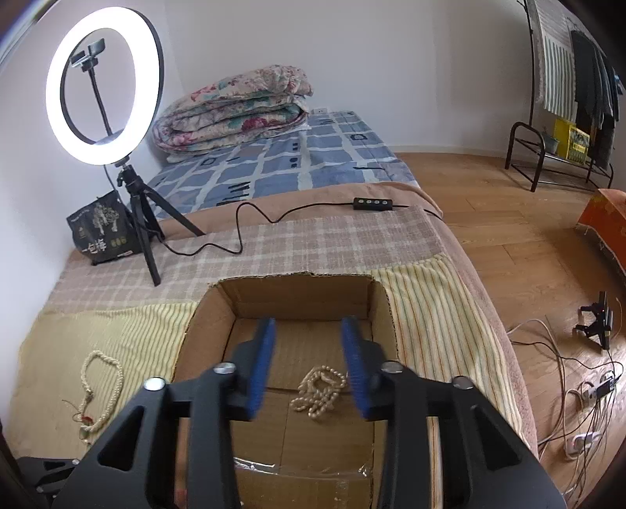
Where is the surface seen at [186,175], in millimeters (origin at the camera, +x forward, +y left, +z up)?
(767, 449, 314)

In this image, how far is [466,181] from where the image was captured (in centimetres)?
105.3

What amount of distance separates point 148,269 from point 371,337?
394mm

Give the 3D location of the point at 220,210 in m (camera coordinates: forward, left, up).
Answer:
(0.469, 0.180, 0.103)

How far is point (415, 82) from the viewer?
3.453ft

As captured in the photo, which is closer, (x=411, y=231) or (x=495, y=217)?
(x=411, y=231)

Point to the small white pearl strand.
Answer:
(321, 391)

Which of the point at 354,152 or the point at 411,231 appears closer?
the point at 411,231

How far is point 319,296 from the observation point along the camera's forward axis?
22.7 cm

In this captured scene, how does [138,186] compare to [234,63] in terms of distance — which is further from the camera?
[234,63]

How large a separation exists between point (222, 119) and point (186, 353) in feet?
3.302

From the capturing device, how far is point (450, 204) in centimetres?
92.6

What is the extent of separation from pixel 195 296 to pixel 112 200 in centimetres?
28.6

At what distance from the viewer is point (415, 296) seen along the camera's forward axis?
0.820 ft

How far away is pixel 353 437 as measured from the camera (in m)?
0.158

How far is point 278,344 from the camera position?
23.4cm

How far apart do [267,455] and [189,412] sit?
0.486 feet

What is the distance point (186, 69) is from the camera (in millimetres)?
986
